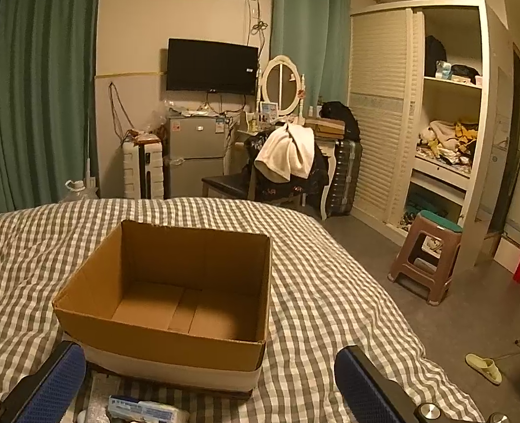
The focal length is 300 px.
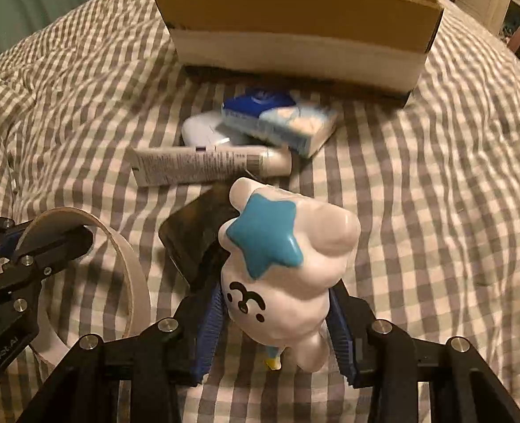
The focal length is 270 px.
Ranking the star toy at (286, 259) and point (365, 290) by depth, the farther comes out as point (365, 290).
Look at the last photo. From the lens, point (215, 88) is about 0.2 m away.
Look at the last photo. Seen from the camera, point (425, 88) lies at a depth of 0.2 m.
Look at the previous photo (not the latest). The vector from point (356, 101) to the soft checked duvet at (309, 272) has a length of 2.6 m.
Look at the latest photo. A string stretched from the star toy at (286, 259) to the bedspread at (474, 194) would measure 0.2 m.
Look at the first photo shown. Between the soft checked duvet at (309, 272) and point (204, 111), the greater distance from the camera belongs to point (204, 111).
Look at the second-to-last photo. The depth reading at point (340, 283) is 0.5 m.
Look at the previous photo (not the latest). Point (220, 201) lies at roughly 0.8 m from the camera.
